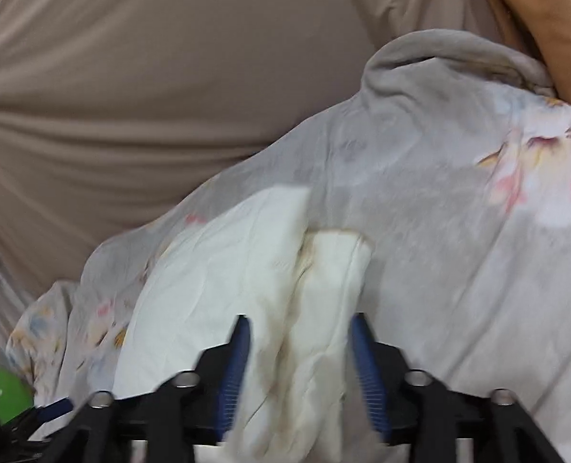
distance the surface at (184,14) to the surface at (209,323) - 0.561 metres.
the surface at (280,207) compared to the surface at (193,127), nearer - The surface at (280,207).
the surface at (306,280) z-depth - 0.227 metres.
the surface at (531,132) z distance from camera - 0.269 metres.
